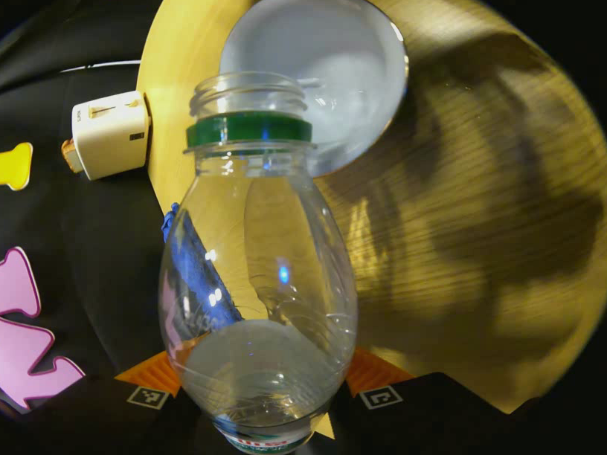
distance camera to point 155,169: 41.7 cm.
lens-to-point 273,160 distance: 7.2 cm.
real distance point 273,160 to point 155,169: 46.7 cm.
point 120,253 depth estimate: 38.6 cm.
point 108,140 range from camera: 30.7 cm.
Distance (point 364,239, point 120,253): 47.8 cm.
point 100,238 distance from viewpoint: 36.4 cm.
